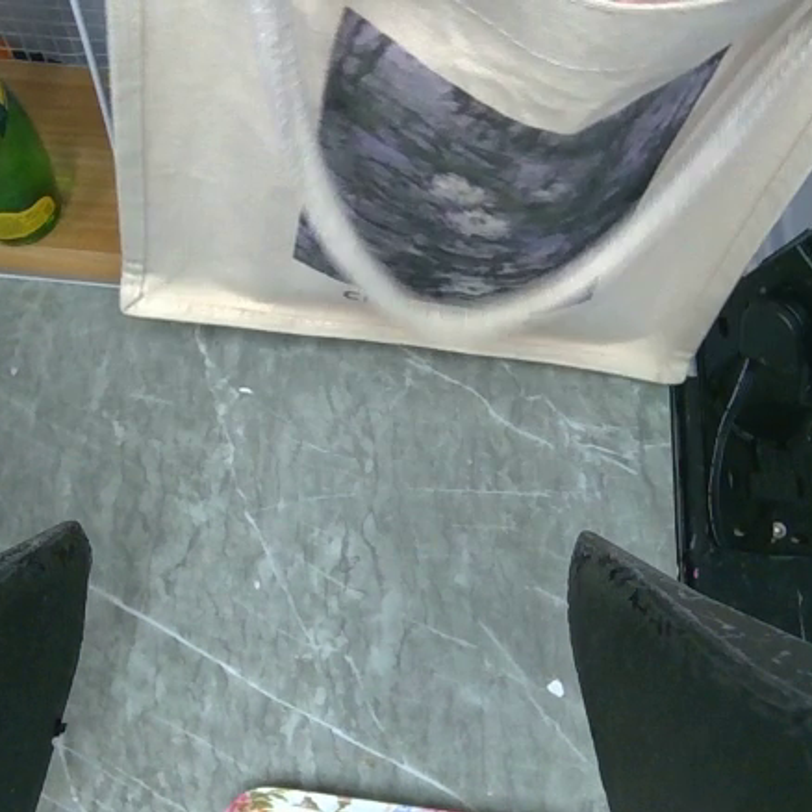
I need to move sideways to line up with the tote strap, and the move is 5.4 centimetres right.
